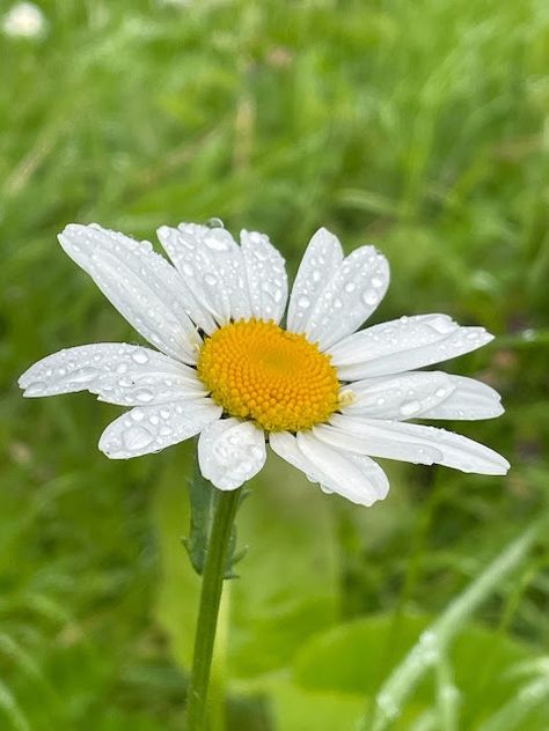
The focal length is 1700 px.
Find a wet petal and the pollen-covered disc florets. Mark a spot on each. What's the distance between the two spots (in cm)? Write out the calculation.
Wet petal: pixel (410, 444), depth ≈ 17.6 cm
Pollen-covered disc florets: pixel (269, 376), depth ≈ 18.5 cm
Offset across the image ≈ 1.6 cm
Depth offset = 18.5 - 17.6 = 0.9 cm
Straight-line distance = √(offset across the image² + depth offset²) = √(1.6² + 0.9²) = 1.8 cm
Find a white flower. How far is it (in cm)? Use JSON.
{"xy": [270, 362], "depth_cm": 19.0}
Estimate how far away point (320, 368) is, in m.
0.194
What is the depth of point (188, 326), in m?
0.192
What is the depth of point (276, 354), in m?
0.192
